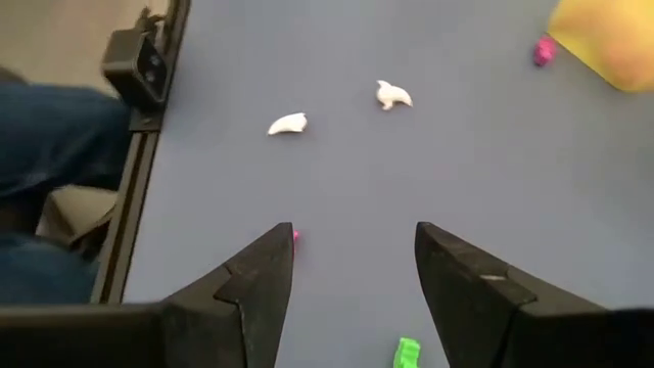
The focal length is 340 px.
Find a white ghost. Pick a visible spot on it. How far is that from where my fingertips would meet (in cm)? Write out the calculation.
Where the fingertips would meet: at (358, 241), depth ≈ 10.9 cm
White ghost: at (391, 95), depth ≈ 29.5 cm
Ahead = object depth - fingertip depth = 29.5 - 10.9 = 18.6 cm
Right of the fingertips ≈ 4.7 cm
Down from the fingertips ≈ -9.7 cm
Distance = √(ahead² + right² + down²) = √(18.6² + 4.7² + (-9.7)²) = 21.5 cm
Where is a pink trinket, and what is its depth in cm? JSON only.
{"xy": [546, 46], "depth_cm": 32.5}
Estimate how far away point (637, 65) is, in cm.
29.4
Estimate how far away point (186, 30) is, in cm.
33.6
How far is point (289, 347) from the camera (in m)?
0.22
